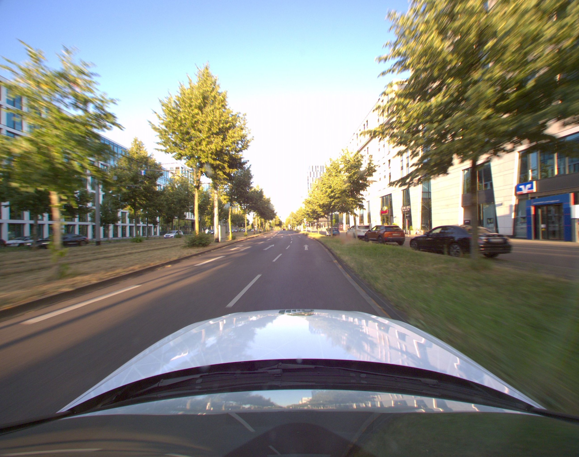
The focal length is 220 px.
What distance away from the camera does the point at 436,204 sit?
86.9 ft

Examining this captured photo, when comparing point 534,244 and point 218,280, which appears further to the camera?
point 534,244

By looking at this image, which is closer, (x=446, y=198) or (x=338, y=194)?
(x=338, y=194)

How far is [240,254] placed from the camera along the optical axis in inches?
506

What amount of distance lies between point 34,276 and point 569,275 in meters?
15.2

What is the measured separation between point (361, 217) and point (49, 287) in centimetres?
5258

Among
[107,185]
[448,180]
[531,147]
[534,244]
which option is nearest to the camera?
[531,147]

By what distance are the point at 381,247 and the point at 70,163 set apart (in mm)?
13395

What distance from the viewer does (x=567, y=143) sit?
480 cm

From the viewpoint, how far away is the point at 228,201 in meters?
25.4

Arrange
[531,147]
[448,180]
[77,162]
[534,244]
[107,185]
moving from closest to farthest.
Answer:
[531,147], [77,162], [107,185], [534,244], [448,180]

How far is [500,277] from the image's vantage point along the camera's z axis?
5.30m

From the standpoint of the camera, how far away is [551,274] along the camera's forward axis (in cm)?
546

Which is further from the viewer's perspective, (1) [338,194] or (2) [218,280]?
(1) [338,194]

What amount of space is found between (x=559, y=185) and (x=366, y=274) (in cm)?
1866

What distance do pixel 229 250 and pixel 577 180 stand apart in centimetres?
2309

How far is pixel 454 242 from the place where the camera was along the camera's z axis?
9.64 meters

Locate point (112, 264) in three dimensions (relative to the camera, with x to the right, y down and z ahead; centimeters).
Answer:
(-710, 144, 847)

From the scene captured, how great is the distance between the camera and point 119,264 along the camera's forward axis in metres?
8.28

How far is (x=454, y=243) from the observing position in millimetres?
9450

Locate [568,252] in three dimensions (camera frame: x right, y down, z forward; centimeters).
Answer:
(1257, 112, 989)

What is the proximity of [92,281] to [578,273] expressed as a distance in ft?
42.8

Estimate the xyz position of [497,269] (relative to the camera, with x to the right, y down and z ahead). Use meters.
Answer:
(5.70, 1.17, 6.04)
